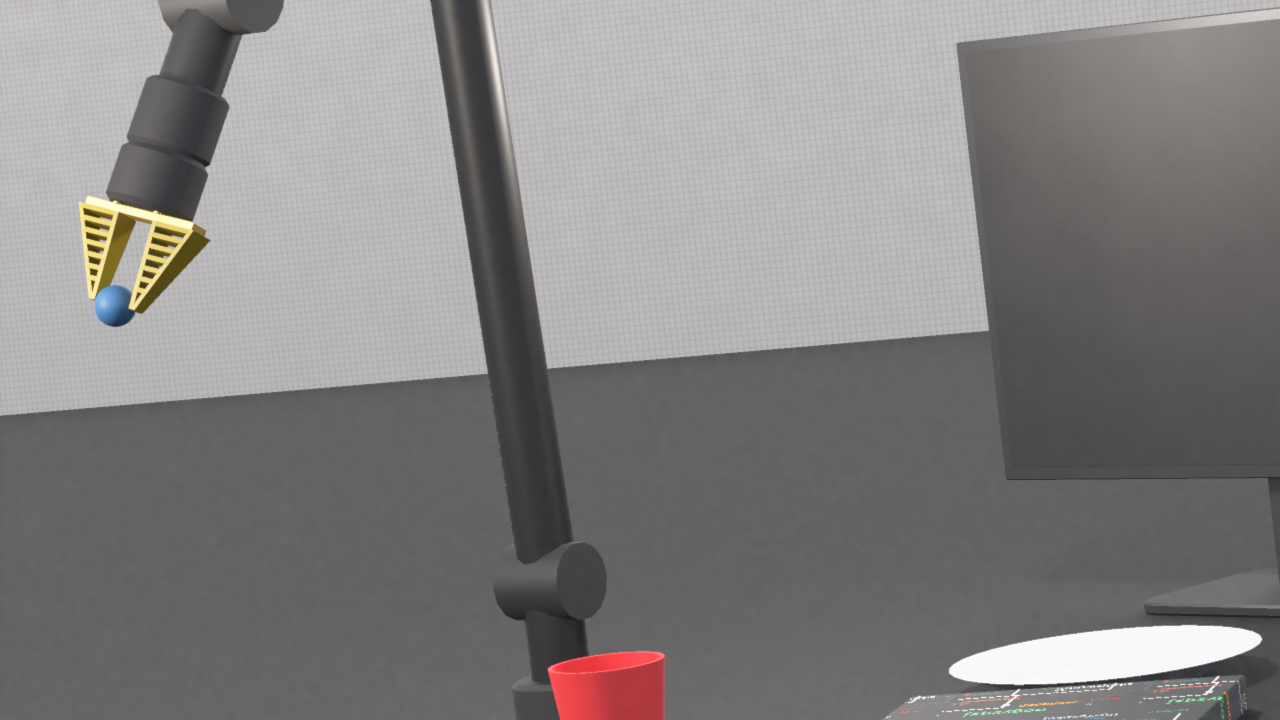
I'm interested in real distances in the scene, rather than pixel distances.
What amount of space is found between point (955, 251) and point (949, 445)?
163.6 cm

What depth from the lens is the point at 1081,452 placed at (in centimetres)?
360.9

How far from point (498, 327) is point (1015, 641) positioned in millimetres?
511

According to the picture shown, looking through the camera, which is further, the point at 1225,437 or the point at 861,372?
the point at 861,372

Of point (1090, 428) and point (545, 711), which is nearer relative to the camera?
point (545, 711)

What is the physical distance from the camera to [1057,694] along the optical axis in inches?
117.96

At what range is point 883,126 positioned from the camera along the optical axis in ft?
21.66

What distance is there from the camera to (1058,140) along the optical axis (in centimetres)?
357.9

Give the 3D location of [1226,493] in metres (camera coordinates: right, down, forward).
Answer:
(0.577, 0.131, 4.208)

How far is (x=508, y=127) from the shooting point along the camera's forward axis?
10.625ft

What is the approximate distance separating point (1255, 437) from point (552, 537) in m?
0.61

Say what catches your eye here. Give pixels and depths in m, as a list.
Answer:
- ball (114, 306): 2.934 m

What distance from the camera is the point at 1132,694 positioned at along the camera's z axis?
2959mm

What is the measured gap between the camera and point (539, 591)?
128.05 inches

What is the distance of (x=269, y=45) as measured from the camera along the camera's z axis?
7.02 m

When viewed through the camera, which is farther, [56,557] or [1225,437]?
[56,557]

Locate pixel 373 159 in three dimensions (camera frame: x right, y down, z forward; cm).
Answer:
(-43.4, -32.7, 696.4)

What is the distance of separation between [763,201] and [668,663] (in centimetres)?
321.1
